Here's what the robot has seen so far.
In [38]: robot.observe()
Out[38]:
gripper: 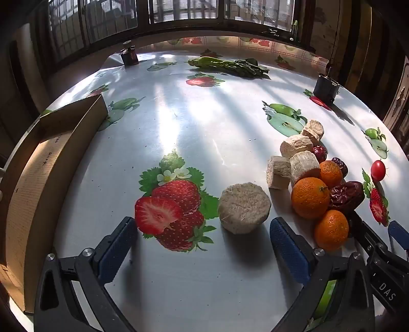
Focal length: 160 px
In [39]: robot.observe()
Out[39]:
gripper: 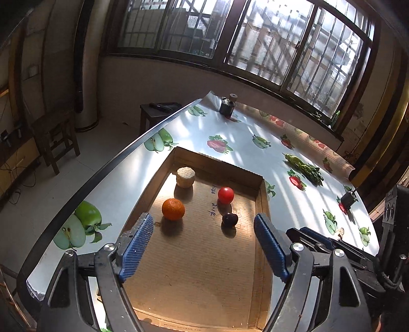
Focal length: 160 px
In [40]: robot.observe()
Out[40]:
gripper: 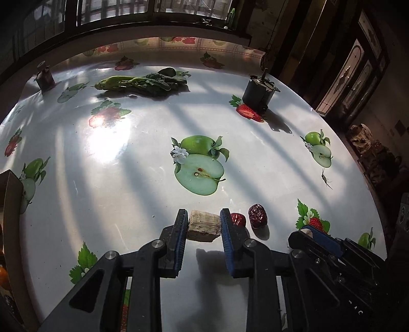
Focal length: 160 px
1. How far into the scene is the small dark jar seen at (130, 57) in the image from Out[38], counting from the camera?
40.0 centimeters
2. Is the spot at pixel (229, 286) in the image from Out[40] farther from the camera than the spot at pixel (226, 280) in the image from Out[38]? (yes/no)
yes
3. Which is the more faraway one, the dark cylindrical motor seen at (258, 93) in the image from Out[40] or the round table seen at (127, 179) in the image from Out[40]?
the dark cylindrical motor
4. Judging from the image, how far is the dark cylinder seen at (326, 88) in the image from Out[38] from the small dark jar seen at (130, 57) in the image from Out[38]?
60.6 centimeters
